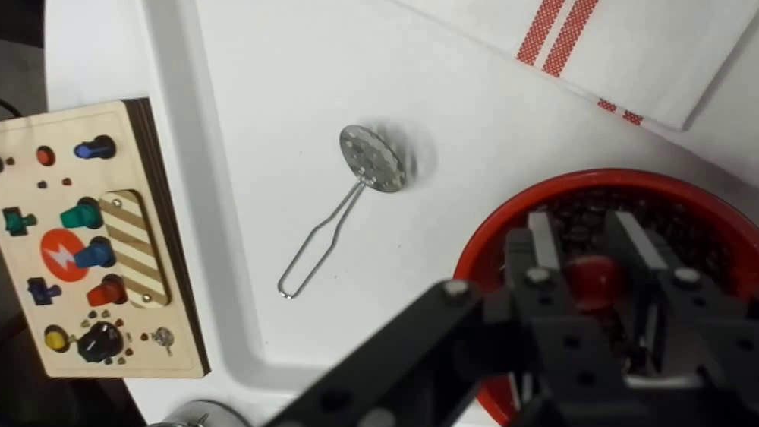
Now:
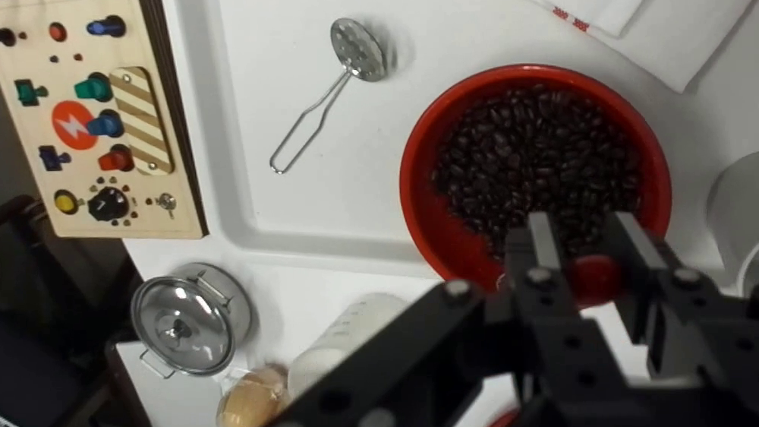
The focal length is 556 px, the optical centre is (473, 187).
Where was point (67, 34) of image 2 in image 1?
[55, 158]
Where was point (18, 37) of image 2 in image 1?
[5, 163]
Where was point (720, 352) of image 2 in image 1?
on the gripper
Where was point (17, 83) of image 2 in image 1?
[4, 211]
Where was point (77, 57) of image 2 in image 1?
[66, 181]
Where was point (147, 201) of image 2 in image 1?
[143, 337]
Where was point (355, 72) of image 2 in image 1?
[370, 182]
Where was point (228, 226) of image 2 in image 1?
[231, 359]
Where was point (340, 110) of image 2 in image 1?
[354, 225]
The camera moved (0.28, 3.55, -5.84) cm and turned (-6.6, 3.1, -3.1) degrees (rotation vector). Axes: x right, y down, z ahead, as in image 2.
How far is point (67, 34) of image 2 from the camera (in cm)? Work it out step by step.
Same point in image 1: (55, 158)
Lens distortion: small
With the camera's turn undone = (55, 158) rotated by (6.6, -3.1, 3.1) degrees = (3, 65)
Parallax in x = 3 - 67 = -64 px
Pixels from centre = 3 - 473 = -470 px
Depth = (focal length · move right - pixels from centre · move ahead) / parallax = (556 · 0.28 - (-470) · (-5.84)) / (-64) = (155.68 - 2744.8) / (-64) = -2589.12 / (-64) = 40.5 cm
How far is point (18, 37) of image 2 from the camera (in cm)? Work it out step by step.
Same point in image 1: (5, 163)
Lens distortion: small
With the camera's turn undone = (5, 163) rotated by (6.6, -3.1, 3.1) degrees = (-53, 67)
Parallax in x = -53 - 18 = -71 px
Pixels from centre = -53 - 473 = -526 px
Depth = (focal length · move right - pixels from centre · move ahead) / parallax = (556 · 0.28 - (-526) · (-5.84)) / (-71) = (155.68 - 3071.84) / (-71) = -2916.16 / (-71) = 41.1 cm
